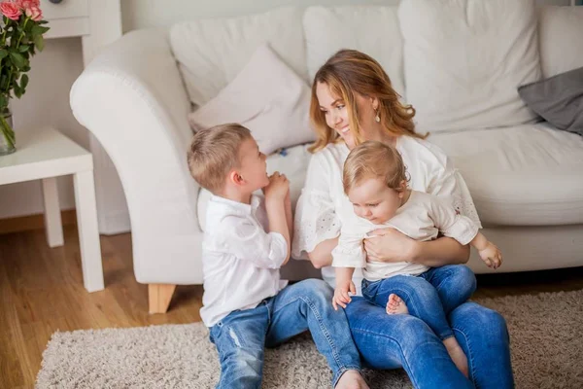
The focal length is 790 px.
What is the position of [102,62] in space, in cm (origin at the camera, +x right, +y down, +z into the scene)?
(-58, -41, 242)

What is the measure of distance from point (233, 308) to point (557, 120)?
1.50 metres

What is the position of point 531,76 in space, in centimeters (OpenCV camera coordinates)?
(94, -46, 310)

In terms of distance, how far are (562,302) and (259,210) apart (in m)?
1.02

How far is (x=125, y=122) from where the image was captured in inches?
93.4

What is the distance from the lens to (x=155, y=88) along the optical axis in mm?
2467

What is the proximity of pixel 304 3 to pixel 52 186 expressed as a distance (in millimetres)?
1315

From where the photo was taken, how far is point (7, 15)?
253cm

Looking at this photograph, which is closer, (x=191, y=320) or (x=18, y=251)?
(x=191, y=320)

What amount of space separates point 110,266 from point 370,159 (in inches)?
57.5

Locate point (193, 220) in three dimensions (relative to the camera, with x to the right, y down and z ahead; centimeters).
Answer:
(-30, 8, 245)

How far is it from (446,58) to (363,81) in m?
0.98

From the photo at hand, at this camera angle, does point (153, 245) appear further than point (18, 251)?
No

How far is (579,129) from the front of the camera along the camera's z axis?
2.88 meters

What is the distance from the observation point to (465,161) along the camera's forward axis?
8.46 ft

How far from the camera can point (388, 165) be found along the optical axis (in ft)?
6.14

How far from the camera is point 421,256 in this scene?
1.98 m

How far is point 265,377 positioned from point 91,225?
90 cm

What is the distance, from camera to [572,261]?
2.57 meters

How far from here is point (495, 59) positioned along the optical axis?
306cm
